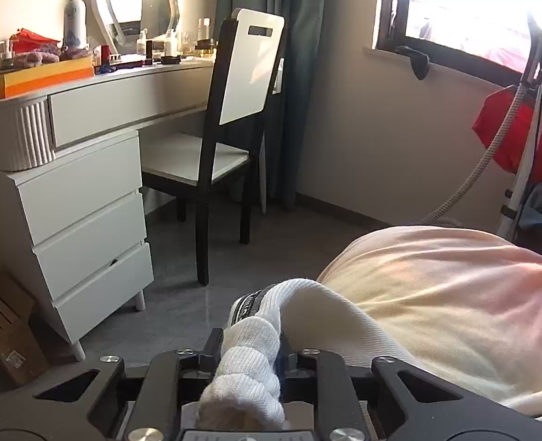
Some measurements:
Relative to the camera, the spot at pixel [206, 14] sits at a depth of 1.436 meters.
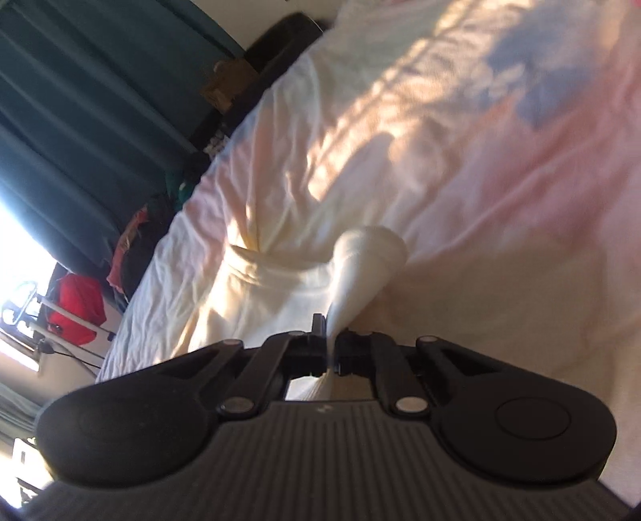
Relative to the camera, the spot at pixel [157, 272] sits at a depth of 0.510 meters.
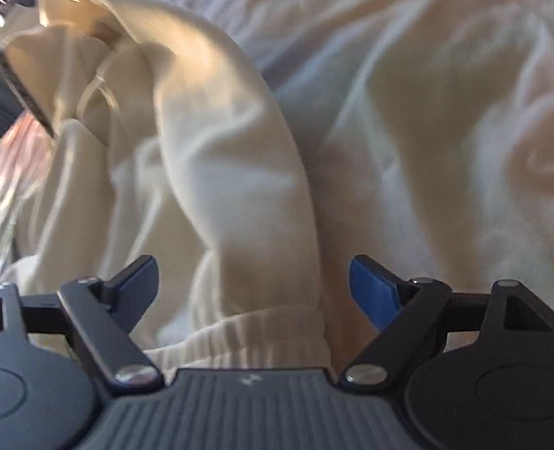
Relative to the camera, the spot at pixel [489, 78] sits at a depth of 0.186 meters.
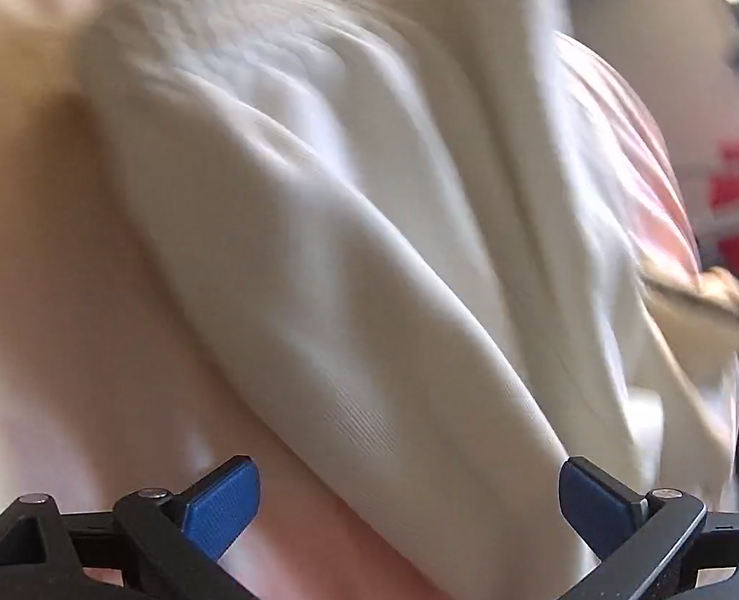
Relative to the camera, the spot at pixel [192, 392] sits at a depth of 0.160 meters.
